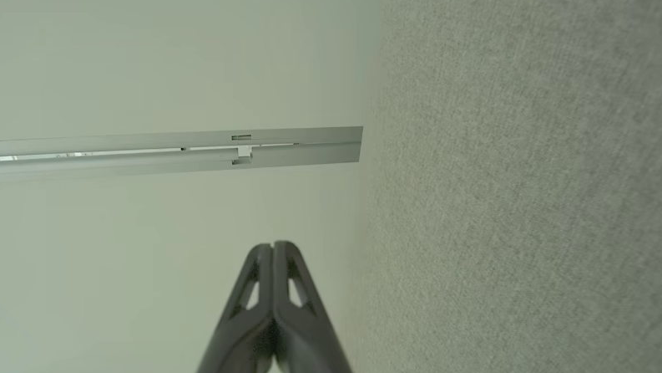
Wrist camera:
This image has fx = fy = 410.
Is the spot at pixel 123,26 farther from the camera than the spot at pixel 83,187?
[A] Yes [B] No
B
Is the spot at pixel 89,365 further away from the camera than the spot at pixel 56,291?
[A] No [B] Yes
B
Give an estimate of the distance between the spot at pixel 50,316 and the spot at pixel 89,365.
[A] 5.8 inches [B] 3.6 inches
A
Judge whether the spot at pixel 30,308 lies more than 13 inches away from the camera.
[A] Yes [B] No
A
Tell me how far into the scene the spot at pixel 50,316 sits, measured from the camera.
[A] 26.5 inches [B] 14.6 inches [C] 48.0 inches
A
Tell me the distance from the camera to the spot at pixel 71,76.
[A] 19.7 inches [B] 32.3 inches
A
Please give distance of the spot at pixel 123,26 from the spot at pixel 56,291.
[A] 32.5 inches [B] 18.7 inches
B
